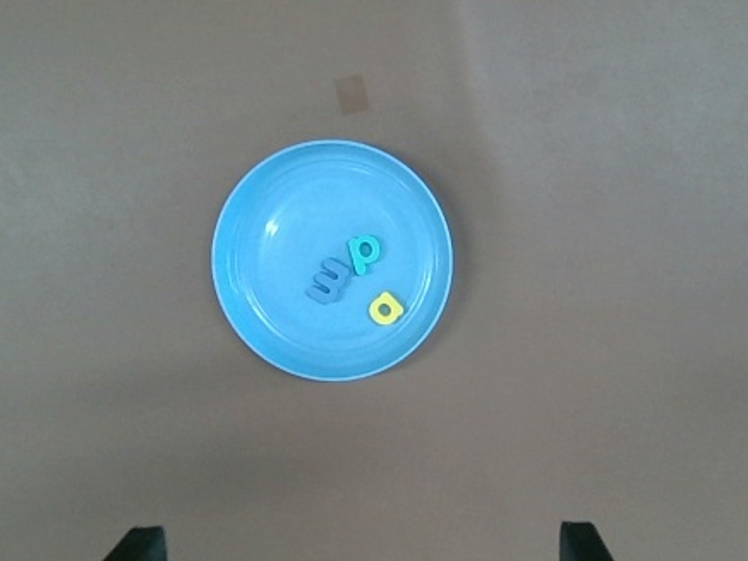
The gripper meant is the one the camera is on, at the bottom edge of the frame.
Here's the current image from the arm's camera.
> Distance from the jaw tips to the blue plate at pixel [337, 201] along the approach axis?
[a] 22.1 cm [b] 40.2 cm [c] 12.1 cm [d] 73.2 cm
[b] 40.2 cm
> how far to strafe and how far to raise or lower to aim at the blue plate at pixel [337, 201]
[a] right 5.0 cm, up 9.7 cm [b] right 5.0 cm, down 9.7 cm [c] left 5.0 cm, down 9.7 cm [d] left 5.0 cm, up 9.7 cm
[d] left 5.0 cm, up 9.7 cm
